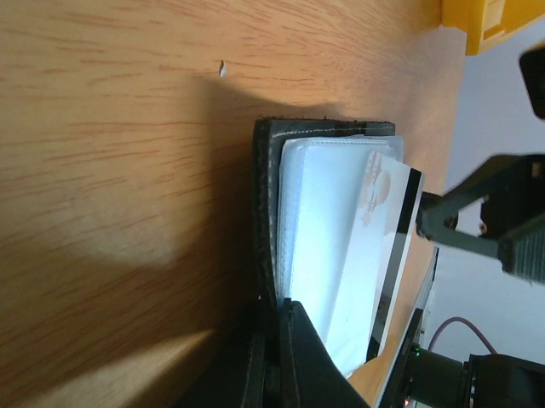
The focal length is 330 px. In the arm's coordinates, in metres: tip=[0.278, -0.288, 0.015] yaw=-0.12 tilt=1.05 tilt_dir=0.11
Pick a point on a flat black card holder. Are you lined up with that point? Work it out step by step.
Flat black card holder: at (266, 221)
Going straight down, the gripper lands at: (251, 312)
Error right in the image ≈ -0.011 m, ignoring height (the point only appears right of the landing spot because of the viewpoint)
Error up in the image ≈ 0.033 m
Image right, in the arm's axes = (cos(yaw), sin(yaw)) = (cos(-0.12), sin(-0.12)) = (0.993, -0.120)
Image up, in the arm's axes = (-sin(yaw), cos(yaw)) = (0.120, 0.993)
Move = error right · image right + error up · image up = -0.011 · (0.993, -0.120) + 0.033 · (0.120, 0.993) = (-0.007, 0.034) m
Goal = tip + move = (0.278, -0.288) + (-0.007, 0.034) = (0.271, -0.254) m
Distance to move = √((-0.007)² + 0.034²) = 0.035 m
Lined up (within 0.02 m)? 0.035 ≥ 0.02, so no
